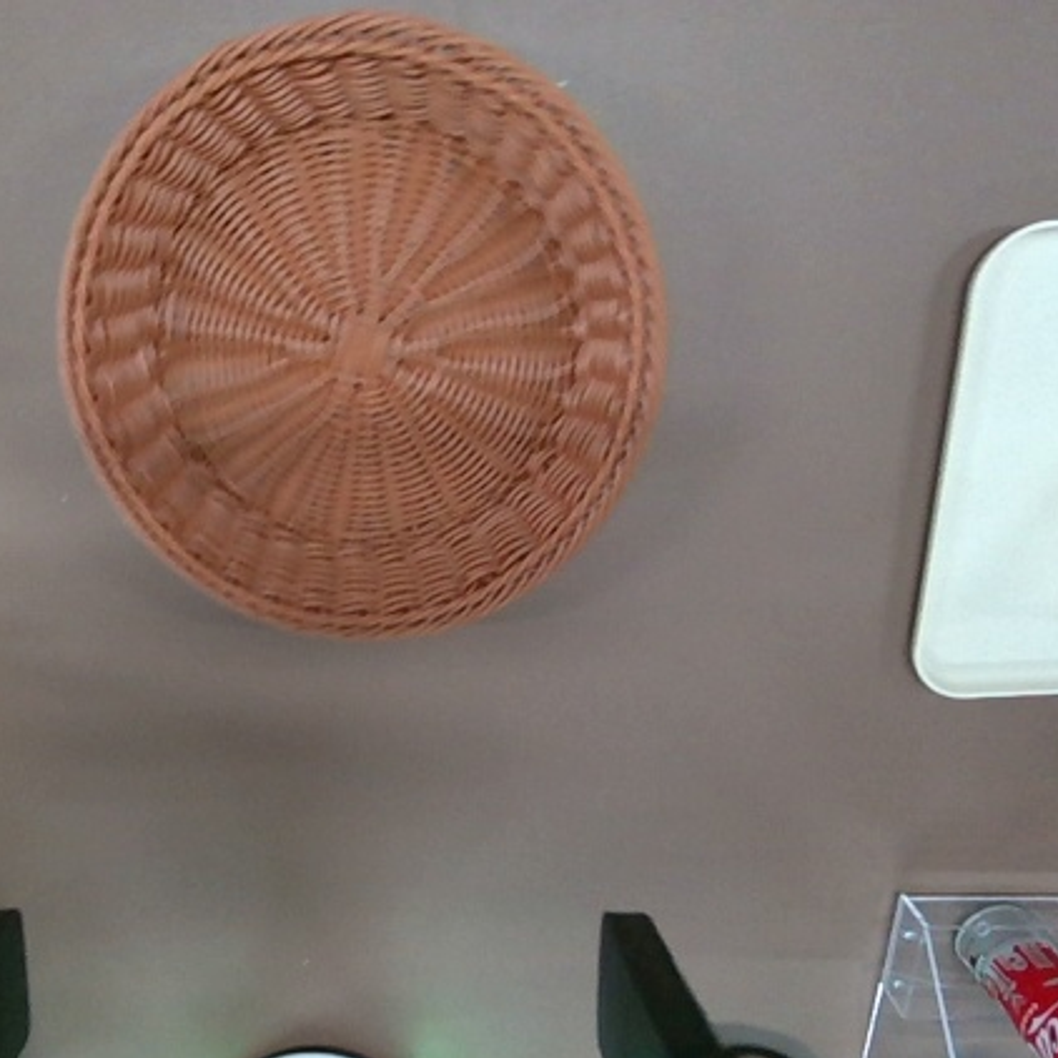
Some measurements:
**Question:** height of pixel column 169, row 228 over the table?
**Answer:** 0.8 in

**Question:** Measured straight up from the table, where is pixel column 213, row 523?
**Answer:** 1.2 in

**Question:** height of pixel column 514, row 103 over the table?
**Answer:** 2.3 in

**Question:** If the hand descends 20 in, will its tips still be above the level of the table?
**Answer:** no

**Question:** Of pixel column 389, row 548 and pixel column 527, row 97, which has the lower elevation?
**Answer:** pixel column 389, row 548

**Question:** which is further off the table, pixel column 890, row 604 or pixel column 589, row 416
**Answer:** pixel column 589, row 416

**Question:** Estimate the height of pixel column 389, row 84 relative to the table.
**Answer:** 1.5 in

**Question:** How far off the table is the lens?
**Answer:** 21.1 in

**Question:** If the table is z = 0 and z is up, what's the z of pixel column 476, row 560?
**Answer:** 1.4 in

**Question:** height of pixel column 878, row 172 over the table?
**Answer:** 0.0 in

